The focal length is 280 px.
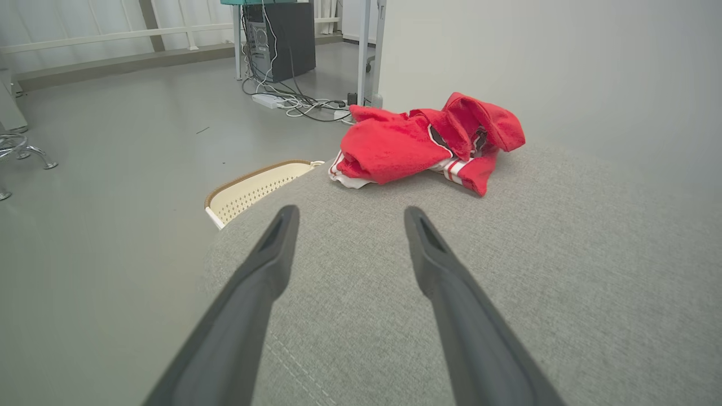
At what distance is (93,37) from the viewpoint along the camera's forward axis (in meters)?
2.057

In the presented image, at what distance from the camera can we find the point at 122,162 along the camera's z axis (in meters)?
1.149

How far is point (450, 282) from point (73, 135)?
1.963m

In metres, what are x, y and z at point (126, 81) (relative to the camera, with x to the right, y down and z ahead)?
(-1.827, -0.893, 2.091)

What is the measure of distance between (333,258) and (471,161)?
0.185 meters

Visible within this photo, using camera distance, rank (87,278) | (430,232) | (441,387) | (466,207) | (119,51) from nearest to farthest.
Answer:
(430,232)
(441,387)
(466,207)
(87,278)
(119,51)

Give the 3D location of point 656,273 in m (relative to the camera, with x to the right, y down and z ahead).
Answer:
(0.241, 0.063, 0.211)

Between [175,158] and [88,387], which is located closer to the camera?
[88,387]

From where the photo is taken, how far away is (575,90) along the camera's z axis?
616 millimetres

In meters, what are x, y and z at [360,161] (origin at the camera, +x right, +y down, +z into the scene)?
(0.000, -0.034, 0.279)

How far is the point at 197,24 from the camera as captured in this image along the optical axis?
7.972ft

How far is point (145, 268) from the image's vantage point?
71.1cm

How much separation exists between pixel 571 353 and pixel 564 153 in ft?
1.066

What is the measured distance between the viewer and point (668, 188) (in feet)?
1.063

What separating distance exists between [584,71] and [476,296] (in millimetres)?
761

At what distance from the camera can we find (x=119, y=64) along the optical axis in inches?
85.01

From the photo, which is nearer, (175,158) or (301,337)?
(301,337)

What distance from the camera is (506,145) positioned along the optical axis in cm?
30.5

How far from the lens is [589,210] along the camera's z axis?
0.276 meters

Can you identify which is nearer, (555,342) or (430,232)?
(430,232)

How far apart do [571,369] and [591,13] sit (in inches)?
27.72

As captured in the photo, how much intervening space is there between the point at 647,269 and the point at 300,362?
0.279 metres

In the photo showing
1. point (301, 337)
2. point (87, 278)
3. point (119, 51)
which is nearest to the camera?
point (301, 337)
